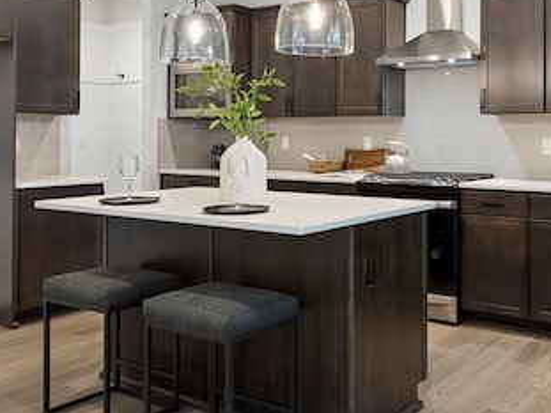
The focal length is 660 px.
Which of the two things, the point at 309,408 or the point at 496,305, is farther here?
the point at 496,305

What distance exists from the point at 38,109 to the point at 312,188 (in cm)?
203

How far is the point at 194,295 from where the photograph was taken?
2635 mm

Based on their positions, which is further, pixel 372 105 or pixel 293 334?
pixel 372 105

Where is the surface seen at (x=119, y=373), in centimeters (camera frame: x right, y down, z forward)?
(-76, 81, 352)

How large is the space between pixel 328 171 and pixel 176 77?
5.97 feet

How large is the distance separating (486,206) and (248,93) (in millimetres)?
1940

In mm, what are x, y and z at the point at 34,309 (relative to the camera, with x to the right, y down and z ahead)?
(-1583, 667, 4765)

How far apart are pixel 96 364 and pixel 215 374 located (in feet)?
3.48

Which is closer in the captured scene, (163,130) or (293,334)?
(293,334)

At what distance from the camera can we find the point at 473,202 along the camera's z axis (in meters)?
4.19

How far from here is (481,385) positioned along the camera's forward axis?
3294 mm

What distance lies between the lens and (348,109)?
17.3 feet

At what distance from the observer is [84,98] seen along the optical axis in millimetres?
7037

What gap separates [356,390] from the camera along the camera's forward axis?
8.74 ft

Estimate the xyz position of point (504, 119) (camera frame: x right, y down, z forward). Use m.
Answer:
(1.69, -0.64, 4.70)

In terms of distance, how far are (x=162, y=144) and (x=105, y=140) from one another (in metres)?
1.20

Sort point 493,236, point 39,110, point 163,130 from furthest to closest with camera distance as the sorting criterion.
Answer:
point 163,130
point 39,110
point 493,236

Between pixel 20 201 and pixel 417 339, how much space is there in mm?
2826

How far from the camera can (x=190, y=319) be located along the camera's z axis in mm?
2490

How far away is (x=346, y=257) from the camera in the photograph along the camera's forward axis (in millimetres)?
2563

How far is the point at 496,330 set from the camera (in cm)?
421

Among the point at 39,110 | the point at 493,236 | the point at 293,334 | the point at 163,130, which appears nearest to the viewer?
the point at 293,334
